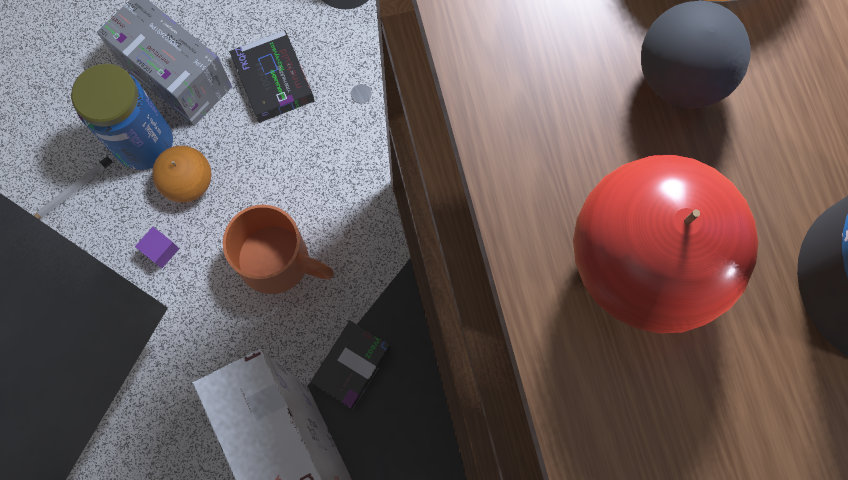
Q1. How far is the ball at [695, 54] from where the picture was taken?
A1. 34.7 centimeters

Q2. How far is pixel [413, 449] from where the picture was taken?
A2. 91.0 centimeters

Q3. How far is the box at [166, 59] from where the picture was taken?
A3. 93.5 centimeters

